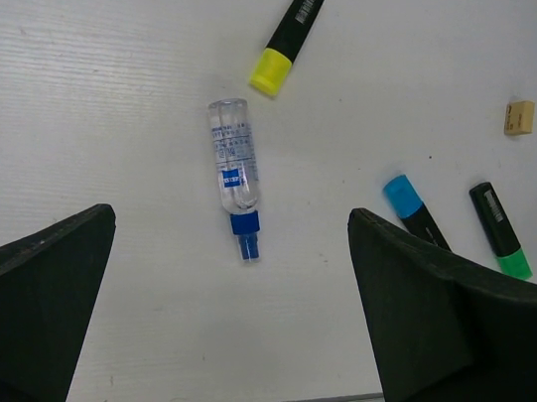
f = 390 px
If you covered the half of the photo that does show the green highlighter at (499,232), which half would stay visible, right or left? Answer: Left.
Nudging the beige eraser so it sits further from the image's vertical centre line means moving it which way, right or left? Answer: Right.
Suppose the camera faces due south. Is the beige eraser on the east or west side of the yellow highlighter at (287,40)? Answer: West.
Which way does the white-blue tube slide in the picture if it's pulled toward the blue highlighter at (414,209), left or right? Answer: Right.
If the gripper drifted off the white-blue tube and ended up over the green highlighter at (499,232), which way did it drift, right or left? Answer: Right.
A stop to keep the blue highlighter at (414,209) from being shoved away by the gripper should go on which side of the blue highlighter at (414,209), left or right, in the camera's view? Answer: Right.
